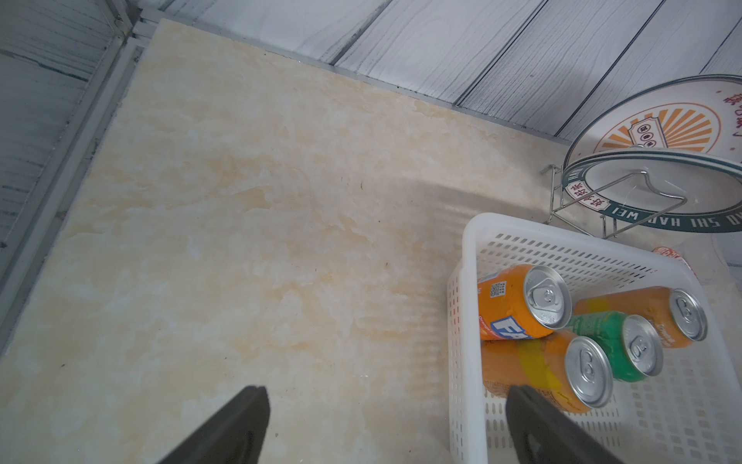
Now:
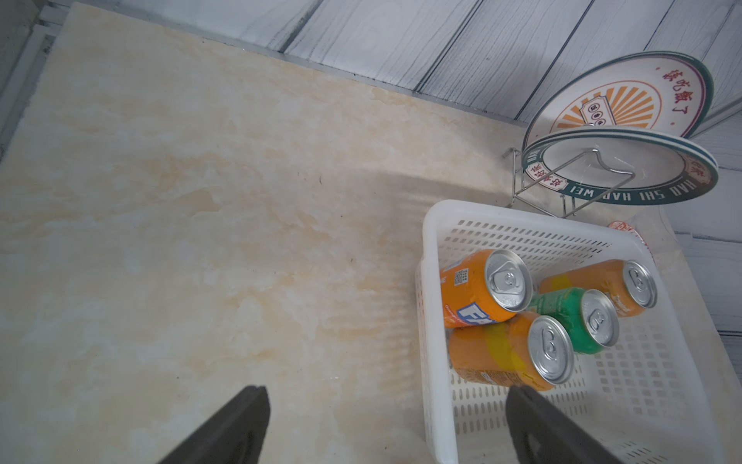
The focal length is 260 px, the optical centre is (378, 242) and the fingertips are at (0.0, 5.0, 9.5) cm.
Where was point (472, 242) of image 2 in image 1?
[508, 256]
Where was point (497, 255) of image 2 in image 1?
[537, 271]
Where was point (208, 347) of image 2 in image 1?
[253, 333]
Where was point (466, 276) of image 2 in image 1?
[504, 289]
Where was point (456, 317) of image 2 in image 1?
[489, 329]
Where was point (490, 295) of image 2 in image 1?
[528, 310]
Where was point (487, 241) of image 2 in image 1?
[523, 256]
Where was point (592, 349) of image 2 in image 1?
[632, 377]
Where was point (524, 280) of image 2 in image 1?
[563, 298]
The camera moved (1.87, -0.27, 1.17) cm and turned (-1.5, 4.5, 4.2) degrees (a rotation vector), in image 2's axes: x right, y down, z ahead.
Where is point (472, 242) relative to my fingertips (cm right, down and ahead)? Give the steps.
In image 1: (508, 256)
Lens distortion: small
Corrected for the turn = (508, 256) rotated by (1.5, -4.5, -4.2) degrees = (484, 240)
Disparity in x = 484 − 472 = 12 px
Pixels from centre = 484 − 378 = 106 px
Depth = (focal length × move right − pixels from centre × move ahead) ÷ disparity = (260 × 1.87 − 106 × 1.17) ÷ 12 = (486.2 − 124.02) ÷ 12 = 362.18 ÷ 12 = 30.2 cm
Right of the camera = (x − centre x) × depth ÷ focal length = (472 − 378) × 30.2 ÷ 260 = 10.9 cm
Down from the camera = (y − centre y) × depth ÷ focal length = (242 − 242) × 30.2 ÷ 260 = 0.0 cm
From the fingertips = (right, down, depth) − fingertips = (10.9, 0.0, 30.2) − (0.0, 5.0, 9.5) = (10.9, -5.0, 20.7) cm
Is that point where the fingertips would close? no
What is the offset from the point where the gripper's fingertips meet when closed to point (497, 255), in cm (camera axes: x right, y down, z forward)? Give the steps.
In image 1: (537, 271)
Lens distortion: small
Corrected for the turn = (537, 271) rotated by (1.5, -4.5, -4.2) degrees = (511, 253)
Disparity in x = 511 − 497 = 14 px
Pixels from centre = 511 − 378 = 133 px
Depth = (focal length × move right − pixels from centre × move ahead) ÷ disparity = (260 × 1.87 − 133 × 1.17) ÷ 14 = (486.2 − 155.61) ÷ 14 = 330.59 ÷ 14 = 23.6 cm
Right of the camera ≈ 10.8 cm
Down from the camera ≈ 1.0 cm
From the fingertips = (right, down, depth) − fingertips = (10.8, 1.0, 23.6) − (0.0, 5.0, 9.5) = (10.8, -4.0, 14.1) cm
Is that point where the fingertips would close? no
